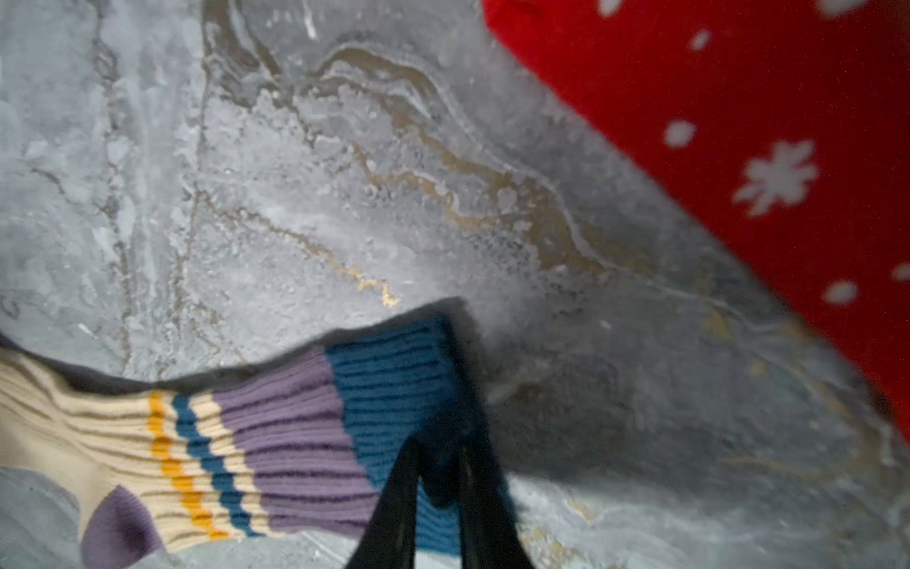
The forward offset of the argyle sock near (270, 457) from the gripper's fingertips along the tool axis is 1.5 centimetres.
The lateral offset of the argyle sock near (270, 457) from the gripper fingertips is 6.5 centimetres left.
